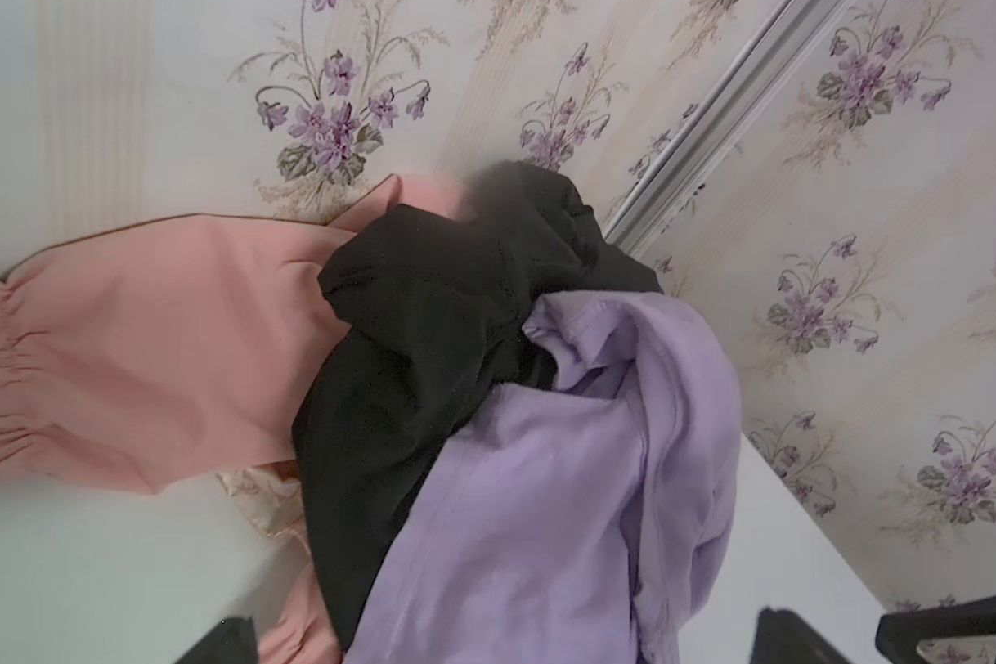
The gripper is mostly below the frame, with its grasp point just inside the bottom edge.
Which side of the fingers is the pink garment at [136, 361] on, and how far over? To be in line with the pink garment at [136, 361], the fingertips should slide 170 millimetres to the left.
Tell me which way, left or right, the TCP should go for the cloth at [432, 283]. Relative to my fingers, the cloth at [432, 283] is on my left.
From the camera, how far is the cloth at [432, 283]? The depth at the cloth at [432, 283] is 307 millimetres.
300 millimetres forward along the gripper axis — would that still leave it short of the pink garment at [136, 361]? Reply YES or NO. NO
